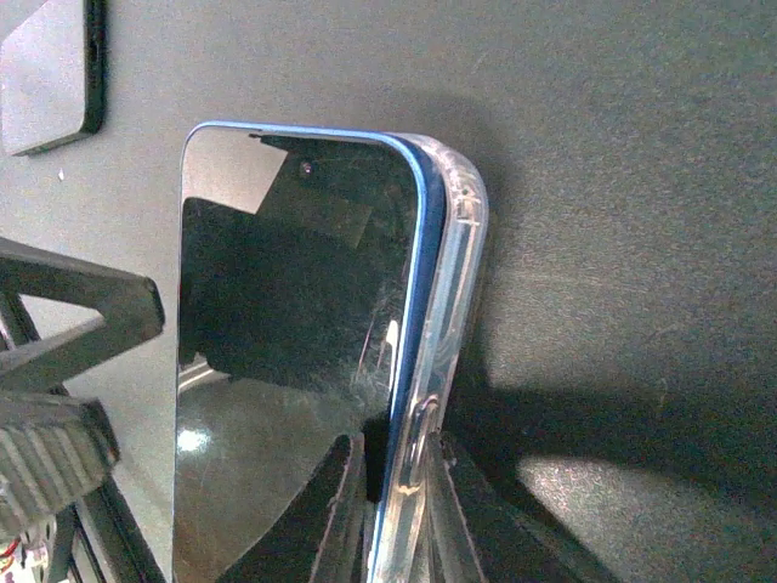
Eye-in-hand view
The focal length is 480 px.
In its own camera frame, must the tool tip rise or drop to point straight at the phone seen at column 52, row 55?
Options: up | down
up
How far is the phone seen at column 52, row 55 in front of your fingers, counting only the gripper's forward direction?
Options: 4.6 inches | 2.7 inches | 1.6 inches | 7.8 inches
7.8 inches
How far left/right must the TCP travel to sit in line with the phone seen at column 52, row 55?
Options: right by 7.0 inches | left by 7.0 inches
left by 7.0 inches
